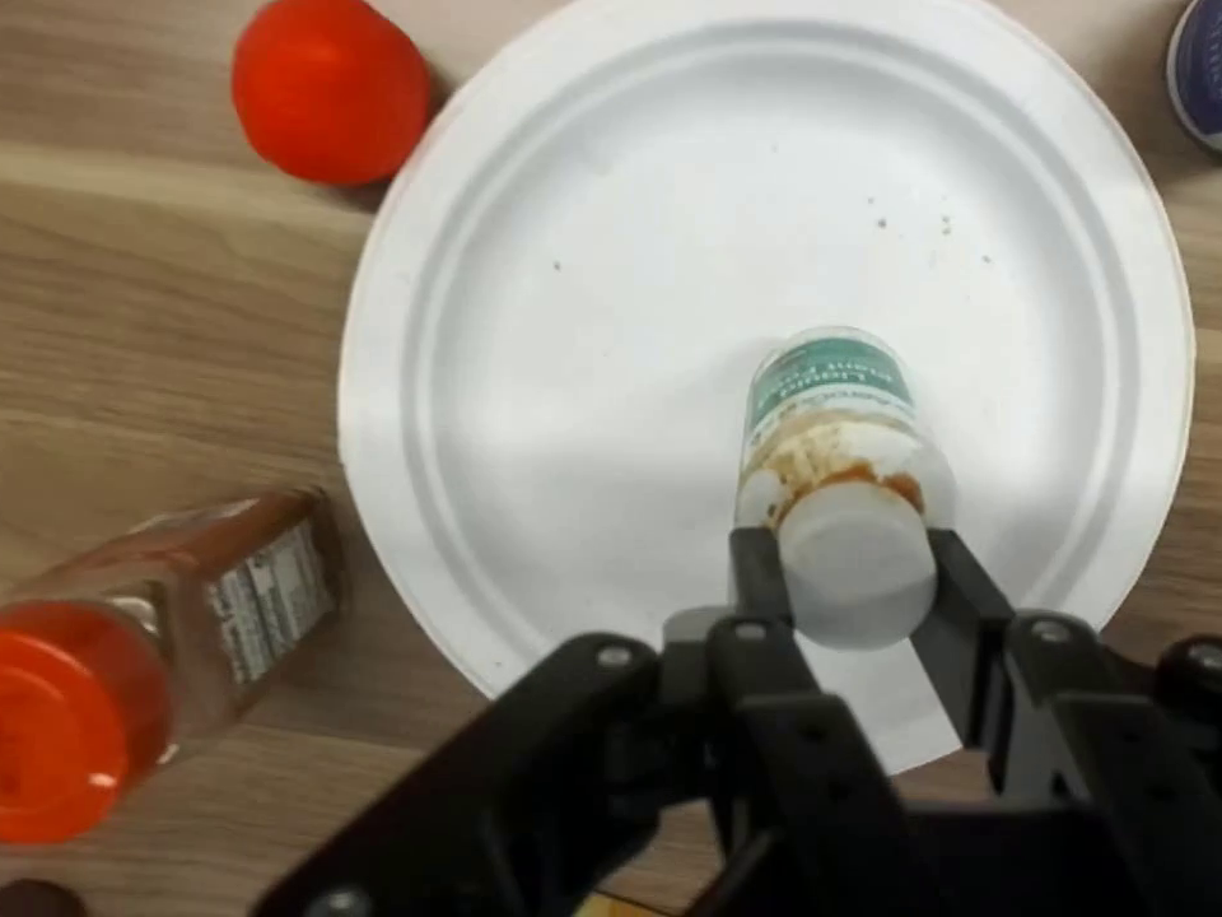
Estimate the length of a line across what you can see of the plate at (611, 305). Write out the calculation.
Actual span ≈ 21.3 cm
Opposite edges: (340, 369), (1184, 277)
Apparent span = √((1184 − 340)² + (369 − 277)²) = 849 px
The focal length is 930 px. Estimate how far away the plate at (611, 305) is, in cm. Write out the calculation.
Depth = focal length × actual span / apparent span = 930 × 21.3 / 849 = 23.3 cm
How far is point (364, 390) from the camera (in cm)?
24.4
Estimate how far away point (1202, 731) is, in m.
0.115
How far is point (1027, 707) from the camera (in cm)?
11.4
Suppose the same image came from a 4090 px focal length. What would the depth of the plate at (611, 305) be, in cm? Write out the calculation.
Depth = focal length × actual span / apparent span = 4090 × 21.3 / 849 = 102.6 cm
